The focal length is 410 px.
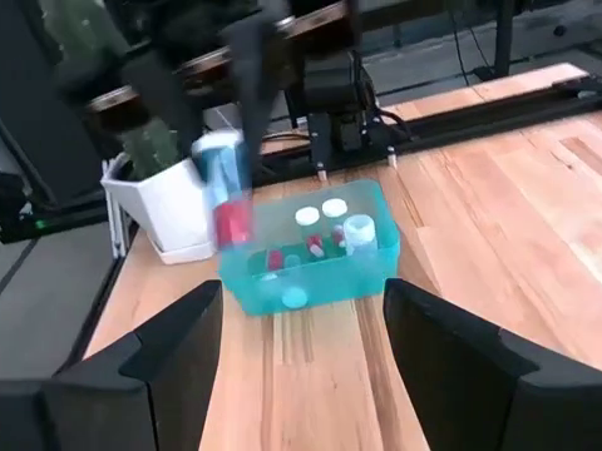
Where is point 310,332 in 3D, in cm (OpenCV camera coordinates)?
(0.9, 10.7, 40.9)

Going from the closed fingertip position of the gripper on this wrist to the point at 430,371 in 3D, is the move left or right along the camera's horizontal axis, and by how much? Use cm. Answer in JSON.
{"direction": "right", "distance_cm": 2.4}

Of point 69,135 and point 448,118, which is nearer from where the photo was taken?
point 448,118

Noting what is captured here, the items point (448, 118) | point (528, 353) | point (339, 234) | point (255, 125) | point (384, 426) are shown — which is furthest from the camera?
point (448, 118)

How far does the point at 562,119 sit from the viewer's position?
1.983 feet

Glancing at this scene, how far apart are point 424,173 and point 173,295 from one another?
374mm

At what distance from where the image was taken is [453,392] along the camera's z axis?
0.08 metres

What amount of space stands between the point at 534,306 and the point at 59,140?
2985 millimetres

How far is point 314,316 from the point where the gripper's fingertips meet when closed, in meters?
0.32

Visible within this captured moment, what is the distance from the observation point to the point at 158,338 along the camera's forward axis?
70 mm

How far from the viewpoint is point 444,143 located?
2.040 ft

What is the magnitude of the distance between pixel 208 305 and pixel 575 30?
3.57 m

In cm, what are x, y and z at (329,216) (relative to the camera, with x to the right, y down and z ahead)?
(3.1, -1.1, 46.0)

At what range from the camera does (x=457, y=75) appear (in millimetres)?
2734

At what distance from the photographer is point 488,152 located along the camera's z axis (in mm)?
583

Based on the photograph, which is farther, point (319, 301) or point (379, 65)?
point (379, 65)

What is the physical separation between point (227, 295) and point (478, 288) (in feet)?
0.88

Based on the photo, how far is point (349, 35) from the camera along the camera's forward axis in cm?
24.5

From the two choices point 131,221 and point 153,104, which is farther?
point 131,221

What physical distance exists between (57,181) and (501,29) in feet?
9.65

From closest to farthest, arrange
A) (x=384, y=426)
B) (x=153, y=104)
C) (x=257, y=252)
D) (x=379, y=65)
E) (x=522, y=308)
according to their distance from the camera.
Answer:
1. (x=153, y=104)
2. (x=384, y=426)
3. (x=522, y=308)
4. (x=257, y=252)
5. (x=379, y=65)

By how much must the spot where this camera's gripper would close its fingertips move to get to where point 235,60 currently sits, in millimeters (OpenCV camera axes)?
(-38, -109, 110)

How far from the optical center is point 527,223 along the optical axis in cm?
46.3

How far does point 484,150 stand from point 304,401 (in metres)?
0.43

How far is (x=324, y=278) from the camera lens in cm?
40.6

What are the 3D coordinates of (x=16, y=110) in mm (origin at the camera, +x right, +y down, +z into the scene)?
(-1817, -735, 2443)

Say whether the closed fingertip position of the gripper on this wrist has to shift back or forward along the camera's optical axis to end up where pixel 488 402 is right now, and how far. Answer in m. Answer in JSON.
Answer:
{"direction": "back", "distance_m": 0.044}
